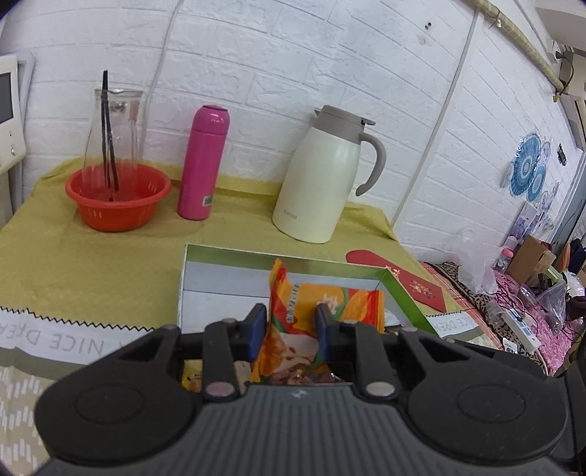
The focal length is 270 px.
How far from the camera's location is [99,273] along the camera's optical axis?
0.264 meters

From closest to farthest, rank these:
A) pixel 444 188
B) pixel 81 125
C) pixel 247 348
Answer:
pixel 247 348
pixel 81 125
pixel 444 188

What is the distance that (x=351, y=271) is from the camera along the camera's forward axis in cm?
36.0

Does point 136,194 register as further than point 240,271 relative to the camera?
Yes

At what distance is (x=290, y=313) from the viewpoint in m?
0.142

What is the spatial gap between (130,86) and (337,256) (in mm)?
509

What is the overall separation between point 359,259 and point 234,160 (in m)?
0.315

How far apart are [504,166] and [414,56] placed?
628mm

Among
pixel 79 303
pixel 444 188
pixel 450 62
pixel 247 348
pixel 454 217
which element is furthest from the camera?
pixel 454 217

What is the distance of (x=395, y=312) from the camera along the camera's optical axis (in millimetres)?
351

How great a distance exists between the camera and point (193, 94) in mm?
412

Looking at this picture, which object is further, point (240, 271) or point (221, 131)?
point (221, 131)

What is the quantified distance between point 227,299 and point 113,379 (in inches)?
10.53

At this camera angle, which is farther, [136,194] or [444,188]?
[444,188]

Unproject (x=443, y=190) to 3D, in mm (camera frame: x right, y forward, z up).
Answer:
(439, 755, 165)

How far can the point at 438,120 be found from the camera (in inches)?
24.07

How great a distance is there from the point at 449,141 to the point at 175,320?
0.777 metres

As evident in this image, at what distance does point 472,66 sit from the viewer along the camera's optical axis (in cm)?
53.7

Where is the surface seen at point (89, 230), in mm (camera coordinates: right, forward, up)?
(-316, 317, 20)

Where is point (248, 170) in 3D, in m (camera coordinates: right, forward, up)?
(-0.108, 0.535, 0.149)

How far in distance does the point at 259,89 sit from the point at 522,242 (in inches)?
60.04

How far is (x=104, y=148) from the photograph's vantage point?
29.7 cm

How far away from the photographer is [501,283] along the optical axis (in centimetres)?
98.8
